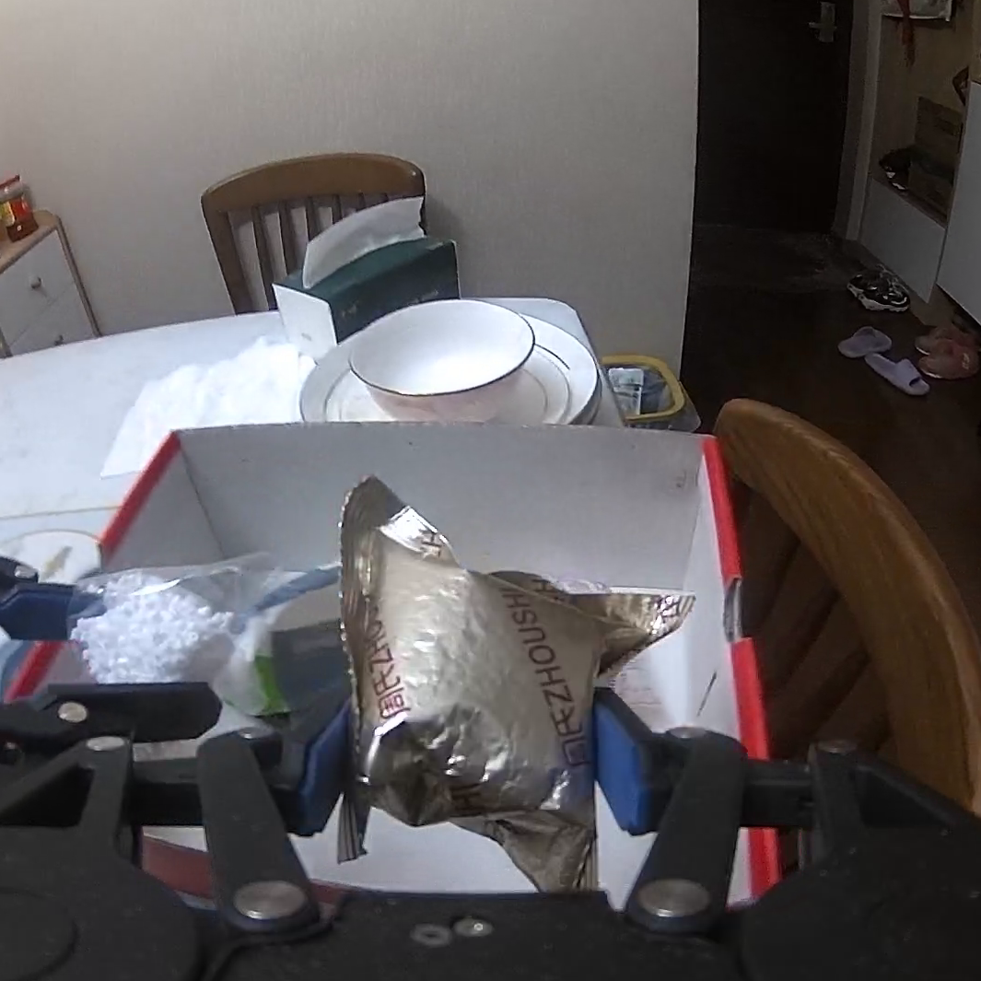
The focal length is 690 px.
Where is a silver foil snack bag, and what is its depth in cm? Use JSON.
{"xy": [472, 671], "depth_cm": 13.1}
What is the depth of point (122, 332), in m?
1.364
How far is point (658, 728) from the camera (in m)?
0.319
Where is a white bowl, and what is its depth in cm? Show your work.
Position in the image: (446, 359)
Endpoints: (348, 357), (525, 362)
Size in pixels = sqrt((525 - 348)**2 + (362 - 357)**2) = 177 px
Physical size ~ 11.1 cm
Distance = focal length * physical size / size in pixels = 690 * 11.1 / 177 = 43.3 cm
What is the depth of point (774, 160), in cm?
237.9
